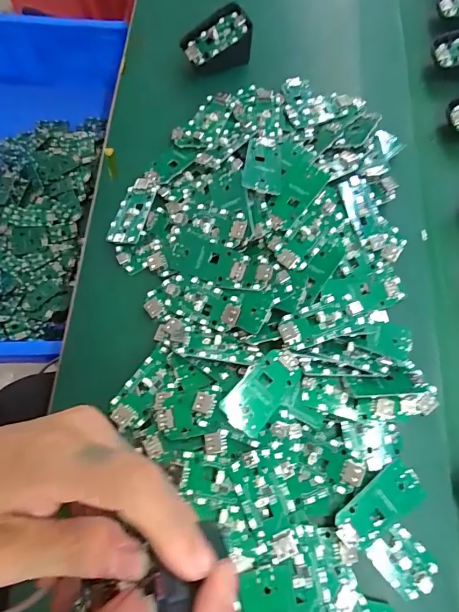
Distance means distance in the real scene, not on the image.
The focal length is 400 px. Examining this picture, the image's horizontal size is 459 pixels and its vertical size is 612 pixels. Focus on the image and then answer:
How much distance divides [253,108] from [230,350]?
24.1 cm

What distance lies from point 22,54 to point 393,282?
0.874 metres

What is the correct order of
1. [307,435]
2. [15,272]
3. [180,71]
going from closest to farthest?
[307,435]
[180,71]
[15,272]

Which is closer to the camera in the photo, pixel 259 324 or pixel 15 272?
pixel 259 324

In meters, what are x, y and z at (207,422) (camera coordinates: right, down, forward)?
(-0.014, 0.079, 0.273)

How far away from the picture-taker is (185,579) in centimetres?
14.8

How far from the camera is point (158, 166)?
1.198ft

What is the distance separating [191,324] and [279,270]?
8.1cm

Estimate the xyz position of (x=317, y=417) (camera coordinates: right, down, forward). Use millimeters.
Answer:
(63, 78, 278)

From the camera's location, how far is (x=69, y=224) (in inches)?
28.95

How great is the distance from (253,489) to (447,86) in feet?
1.454

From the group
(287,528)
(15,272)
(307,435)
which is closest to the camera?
(287,528)

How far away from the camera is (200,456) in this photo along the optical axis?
0.878 feet

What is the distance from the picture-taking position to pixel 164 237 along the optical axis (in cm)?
34.0

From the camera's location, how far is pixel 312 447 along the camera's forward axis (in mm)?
276

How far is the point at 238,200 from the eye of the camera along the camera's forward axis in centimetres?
31.8

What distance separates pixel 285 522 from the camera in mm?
252

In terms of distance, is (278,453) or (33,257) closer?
(278,453)

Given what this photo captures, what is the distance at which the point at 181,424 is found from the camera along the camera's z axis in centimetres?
27.6

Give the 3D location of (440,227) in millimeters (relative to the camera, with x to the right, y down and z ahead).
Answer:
(201, -75, 364)

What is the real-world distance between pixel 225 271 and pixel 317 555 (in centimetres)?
20.3

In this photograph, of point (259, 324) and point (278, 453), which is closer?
point (278, 453)

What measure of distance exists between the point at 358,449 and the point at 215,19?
0.411m
